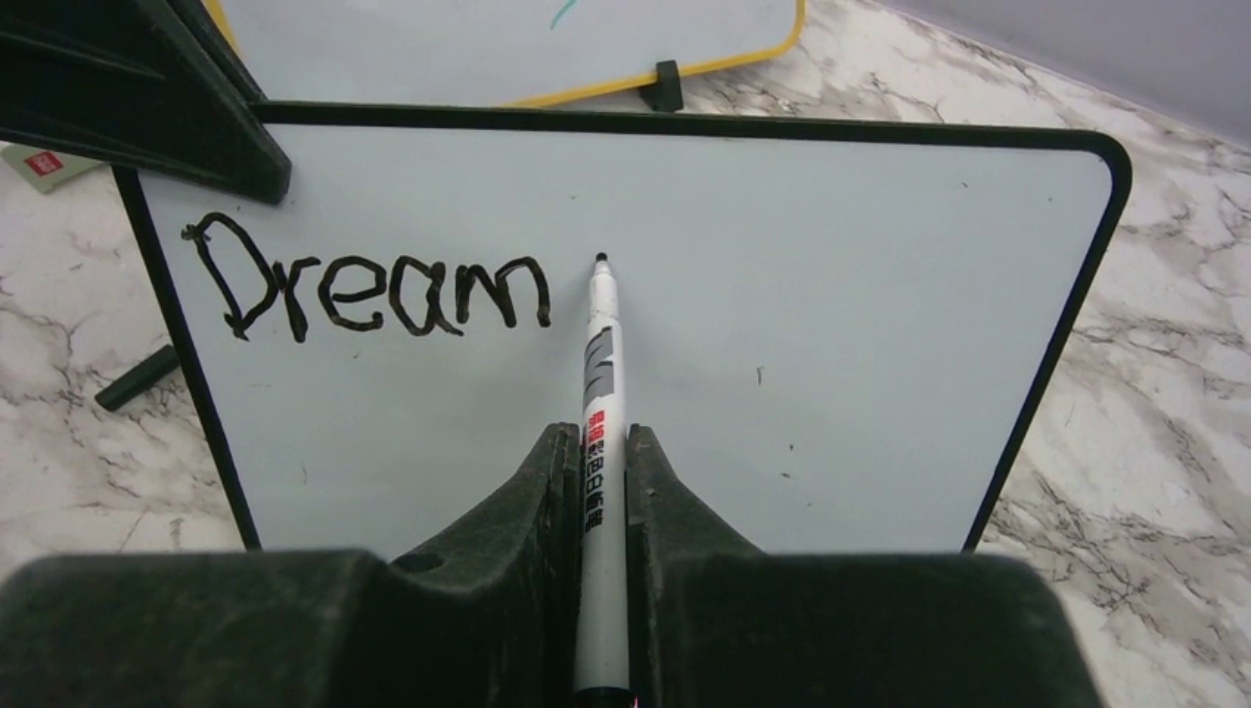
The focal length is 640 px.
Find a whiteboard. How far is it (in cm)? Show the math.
Pixel: (853, 291)
Edges: (170, 326), (1058, 351)
Span in the image = sqrt((1058 - 170)^2 + (351 - 326)^2) = 888 px
Real span: about 29.3 cm
Depth = focal length * real span / span in the image = 640 * 29.3 / 888 = 21.1 cm
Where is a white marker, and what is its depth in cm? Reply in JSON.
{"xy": [601, 649], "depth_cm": 9.1}
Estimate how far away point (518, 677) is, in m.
0.062
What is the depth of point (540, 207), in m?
0.183
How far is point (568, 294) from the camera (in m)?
0.197
